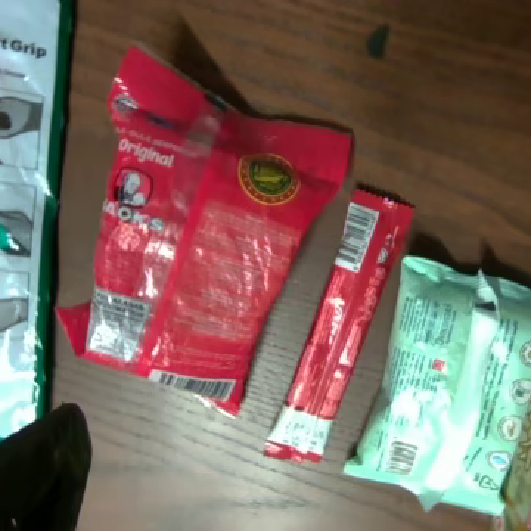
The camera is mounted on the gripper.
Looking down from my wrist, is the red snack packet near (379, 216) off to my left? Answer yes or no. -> No.
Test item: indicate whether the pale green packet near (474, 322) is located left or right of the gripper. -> right
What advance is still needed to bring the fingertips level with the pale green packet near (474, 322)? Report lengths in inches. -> 4.9
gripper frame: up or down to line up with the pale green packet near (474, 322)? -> down
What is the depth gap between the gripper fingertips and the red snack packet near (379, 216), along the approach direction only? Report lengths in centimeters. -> 15.9
